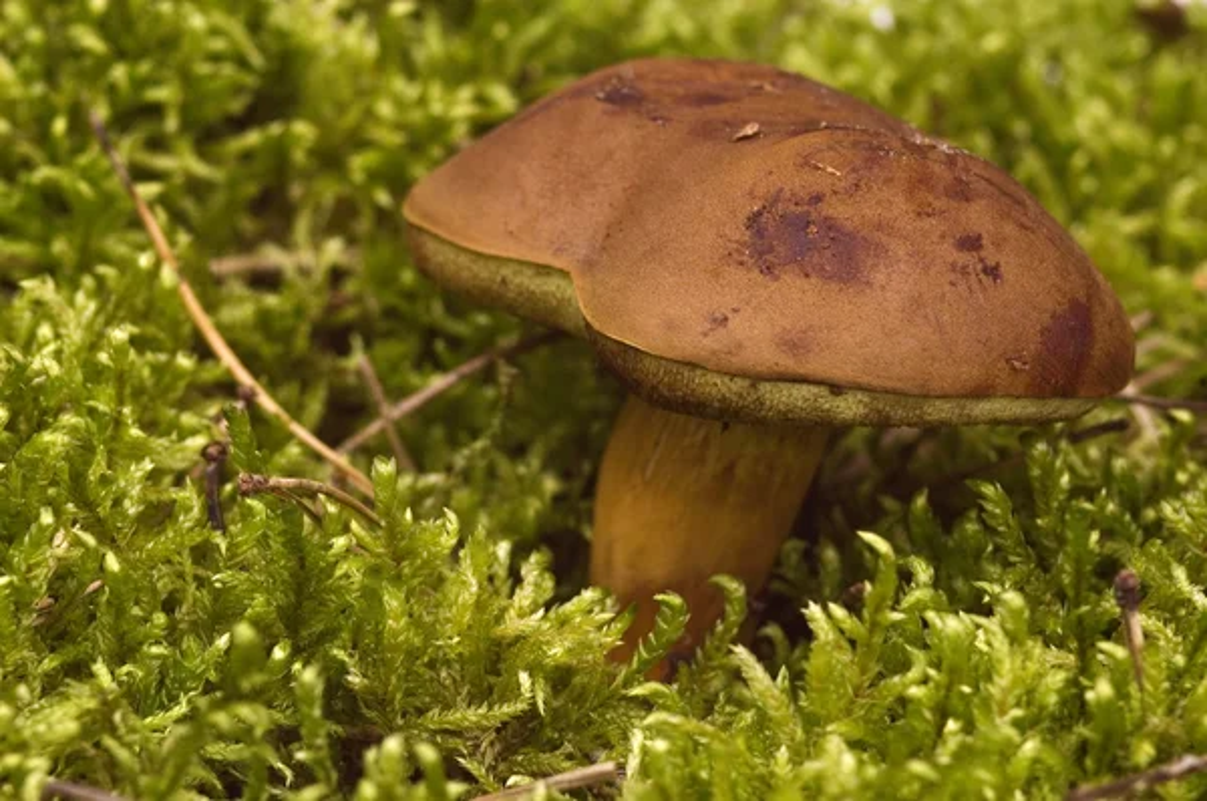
1. closer to camera: the brown pine needle seen at <210, 329> or point <896, 262>?
Point <896, 262>
2. closer to camera: point <43, 11> or point <1079, 339>?
Point <1079, 339>
3. Looking at this photo, what's the depth of the mushroom seen at <761, 294>, in inches? Don't use digits.
Six inches
4. How far from the camera would you say point <511, 196> is, in inches? Don't use digits.
Seven inches
